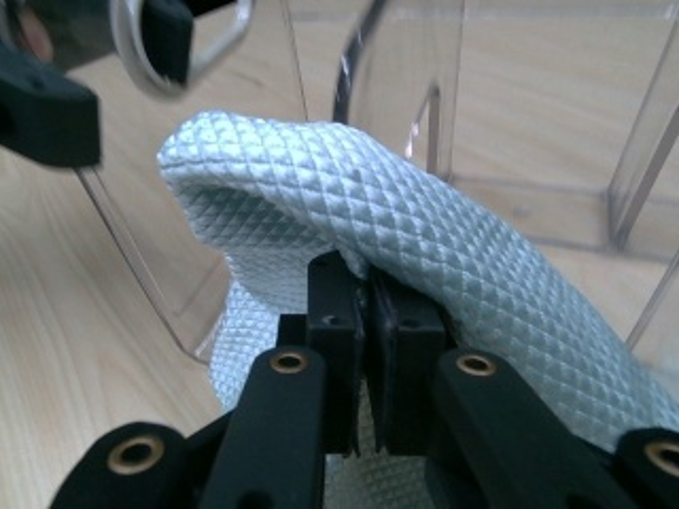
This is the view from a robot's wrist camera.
### Tell me how far into the scene the pale blue waffle-weave cloth seen at (412,227) sits, measured from the camera. (in metres)
0.082 m.

### For this image, determine the depth of pixel (436,357). (in metres)
0.073 m.

### Could you estimate how far pixel (436,467) is from the camera? (in metres)
0.073 m.

### Figure out whether pixel (571,355) or pixel (614,293) is nearer the camera.
Pixel (571,355).

### Which one's nearer, pixel (612,310) or pixel (516,338)?
Pixel (516,338).

### For this image, determine the depth of pixel (344,264). (in metres)
0.095 m.

